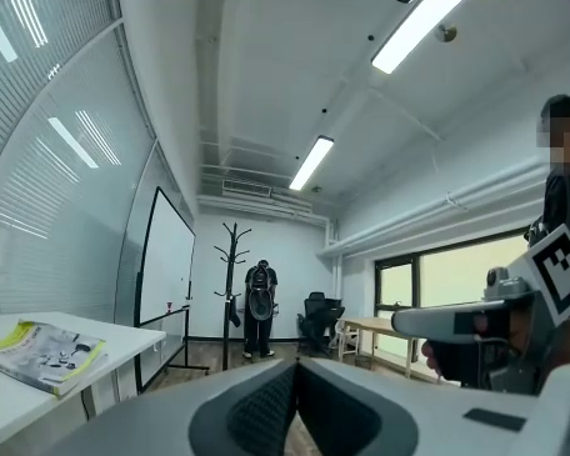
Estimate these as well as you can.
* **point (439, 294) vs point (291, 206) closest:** point (439, 294)
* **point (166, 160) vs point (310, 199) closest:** point (166, 160)
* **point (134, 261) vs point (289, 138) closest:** point (134, 261)
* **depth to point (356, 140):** 2.56 m
